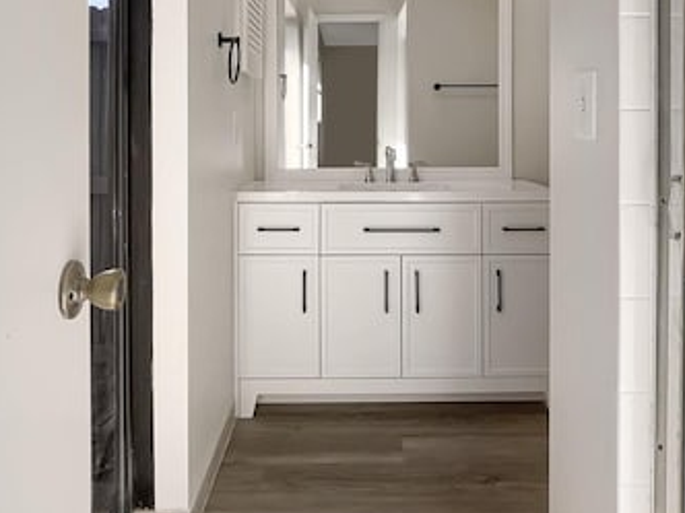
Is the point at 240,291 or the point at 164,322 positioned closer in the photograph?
the point at 164,322

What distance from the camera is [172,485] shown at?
2312 millimetres

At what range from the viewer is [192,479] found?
239cm

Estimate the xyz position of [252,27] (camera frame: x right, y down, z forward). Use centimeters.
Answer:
(-35, -89, 328)

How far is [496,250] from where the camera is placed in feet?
11.2

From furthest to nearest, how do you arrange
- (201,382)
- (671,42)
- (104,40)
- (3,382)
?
(201,382)
(104,40)
(671,42)
(3,382)

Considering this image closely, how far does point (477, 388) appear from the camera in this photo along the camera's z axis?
348cm

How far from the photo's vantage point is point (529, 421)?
3.29 m

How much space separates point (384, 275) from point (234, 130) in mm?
822

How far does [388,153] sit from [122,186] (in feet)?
6.23

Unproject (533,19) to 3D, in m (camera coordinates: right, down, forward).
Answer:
(0.89, -1.10, 3.88)

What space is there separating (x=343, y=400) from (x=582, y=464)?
200 cm

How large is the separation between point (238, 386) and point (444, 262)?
95 centimetres

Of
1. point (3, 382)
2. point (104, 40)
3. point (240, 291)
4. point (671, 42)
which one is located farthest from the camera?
point (240, 291)

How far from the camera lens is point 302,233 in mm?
3358

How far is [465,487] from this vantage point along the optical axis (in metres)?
2.65

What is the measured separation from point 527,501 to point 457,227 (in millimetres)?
1201

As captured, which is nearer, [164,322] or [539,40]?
[164,322]

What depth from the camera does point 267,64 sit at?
12.6ft

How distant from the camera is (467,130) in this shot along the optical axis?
13.0ft

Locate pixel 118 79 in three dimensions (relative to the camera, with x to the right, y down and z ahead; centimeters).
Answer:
(-58, -46, 218)

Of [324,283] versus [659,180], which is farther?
[324,283]

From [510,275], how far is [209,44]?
5.09ft
